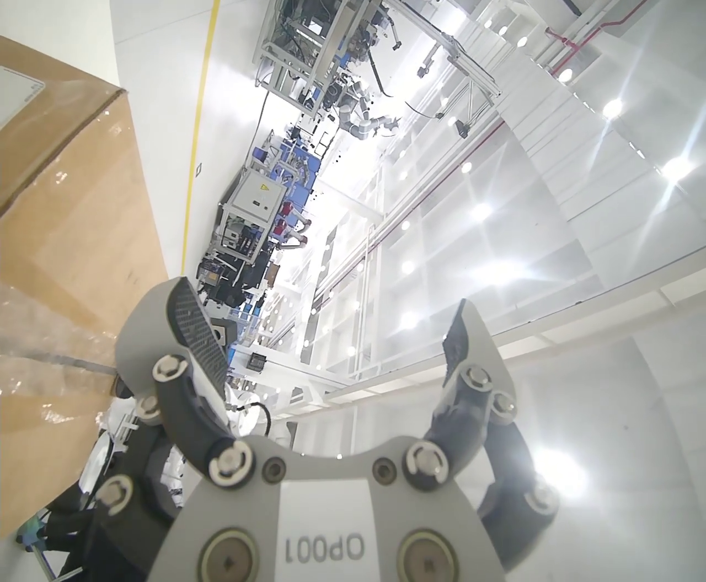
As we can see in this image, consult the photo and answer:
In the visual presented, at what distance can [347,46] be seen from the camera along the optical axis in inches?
112.59

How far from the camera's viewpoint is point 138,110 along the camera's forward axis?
1355 mm

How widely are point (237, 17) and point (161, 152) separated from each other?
1237 millimetres

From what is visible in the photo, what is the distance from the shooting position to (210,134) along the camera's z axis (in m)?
2.597

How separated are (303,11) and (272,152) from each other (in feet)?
10.081

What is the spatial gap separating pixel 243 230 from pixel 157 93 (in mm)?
3430

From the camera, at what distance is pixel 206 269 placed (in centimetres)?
512.5

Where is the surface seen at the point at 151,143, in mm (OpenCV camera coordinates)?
(-1188, -923, 1640)

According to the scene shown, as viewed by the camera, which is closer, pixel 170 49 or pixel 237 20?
pixel 170 49

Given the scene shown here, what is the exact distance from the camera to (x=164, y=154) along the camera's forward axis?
188.2 cm

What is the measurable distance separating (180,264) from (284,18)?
330.4 cm

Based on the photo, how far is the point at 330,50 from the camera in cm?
262.1

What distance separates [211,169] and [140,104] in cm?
191.6

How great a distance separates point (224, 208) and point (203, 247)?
815mm

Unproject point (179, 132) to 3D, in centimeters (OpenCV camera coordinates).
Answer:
(-118.3, -116.9, 194.3)

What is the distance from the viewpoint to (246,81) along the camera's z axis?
9.530ft

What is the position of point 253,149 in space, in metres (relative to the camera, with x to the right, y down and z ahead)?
(-1.587, -2.685, 5.100)

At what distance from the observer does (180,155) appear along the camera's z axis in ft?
7.051

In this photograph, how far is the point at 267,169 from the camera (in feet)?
17.903
